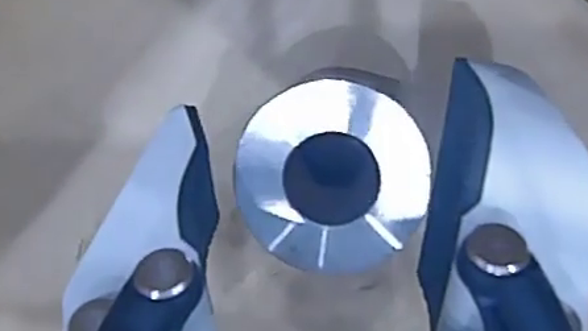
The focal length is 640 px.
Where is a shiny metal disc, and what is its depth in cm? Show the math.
Location: (330, 168)
Endpoints: (332, 77), (332, 272)
Span in the image = 272 - 77 = 195 px
Actual span ~ 3.8 cm
Depth = focal length * actual span / span in the image = 640 * 3.8 / 195 = 12.5 cm
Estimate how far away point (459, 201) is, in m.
0.100
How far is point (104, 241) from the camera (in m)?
0.098
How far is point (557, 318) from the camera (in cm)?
7.9
